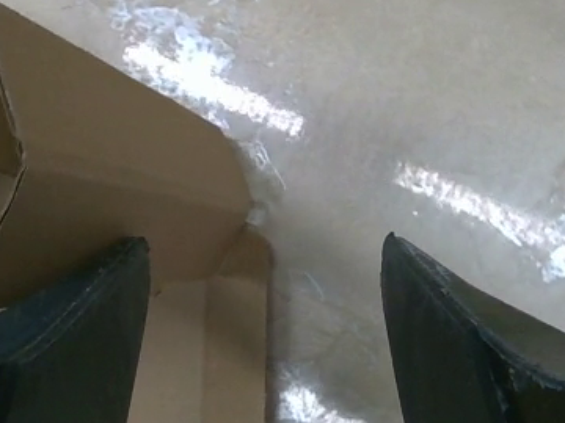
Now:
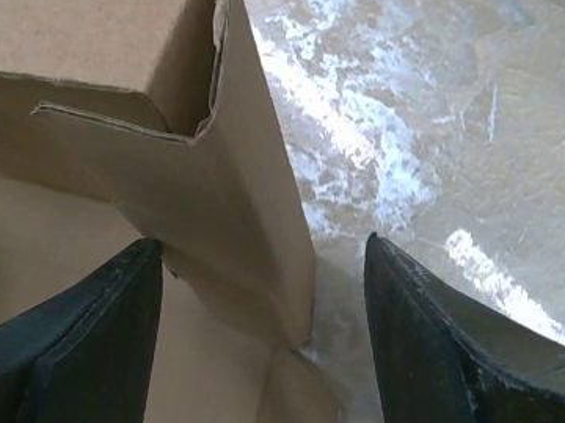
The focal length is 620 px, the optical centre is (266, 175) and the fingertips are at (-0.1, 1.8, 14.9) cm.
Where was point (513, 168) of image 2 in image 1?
[281, 14]
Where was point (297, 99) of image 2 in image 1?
[100, 33]
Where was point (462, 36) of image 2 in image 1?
out of view
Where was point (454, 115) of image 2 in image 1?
out of view
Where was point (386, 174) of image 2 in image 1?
[188, 60]
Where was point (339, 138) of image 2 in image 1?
[143, 48]
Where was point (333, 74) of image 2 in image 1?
[121, 1]
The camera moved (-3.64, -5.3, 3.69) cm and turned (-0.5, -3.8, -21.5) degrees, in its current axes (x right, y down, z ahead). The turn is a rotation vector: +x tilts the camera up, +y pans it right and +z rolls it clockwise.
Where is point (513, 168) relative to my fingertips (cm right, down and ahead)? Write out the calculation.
Same point in image 1: (281, 14)
Lens distortion: small
Corrected for the turn = (281, 14) rotated by (0.5, 3.8, 21.5) degrees = (381, 32)
Parallax in y = 32 - 168 = -136 px
Pixels from centre = 32 - 175 = -143 px
Depth = (focal length · move down - pixels from centre · move ahead) / parallax = (620 · (-5.3) - (-143) · 3.69) / (-136) = (-3286 - (-527.67)) / (-136) = -2758.33 / (-136) = 20.3 cm
Right of the camera = (x - centre x) · depth / focal length = (513 - 266) · 20.3 / 620 = 8.1 cm
Down from the camera = (y - centre y) · depth / focal length = (168 - 175) · 20.3 / 620 = -0.2 cm
From the fingertips = (right, down, depth) - fingertips = (8.1, -0.2, 20.3) - (-0.1, 1.8, 14.9) = (8.2, -2.0, 5.4) cm
Between the fingers? no
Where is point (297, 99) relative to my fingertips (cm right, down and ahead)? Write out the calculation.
Same point in image 1: (100, 33)
Lens distortion: small
Corrected for the turn = (100, 33) rotated by (0.5, 3.8, 21.5) degrees = (206, -14)
Parallax in y = -14 - 99 = -113 px
Pixels from centre = -14 - 175 = -189 px
Depth = (focal length · move down - pixels from centre · move ahead) / parallax = (620 · (-5.3) - (-189) · 3.69) / (-113) = (-3286 - (-697.41)) / (-113) = -2588.59 / (-113) = 22.9 cm
Right of the camera = (x - centre x) · depth / focal length = (297 - 266) · 22.9 / 620 = 1.1 cm
Down from the camera = (y - centre y) · depth / focal length = (99 - 175) · 22.9 / 620 = -2.8 cm
From the fingertips = (right, down, depth) - fingertips = (1.1, -2.8, 22.9) - (-0.1, 1.8, 14.9) = (1.2, -4.6, 8.0) cm
Between the fingers? no
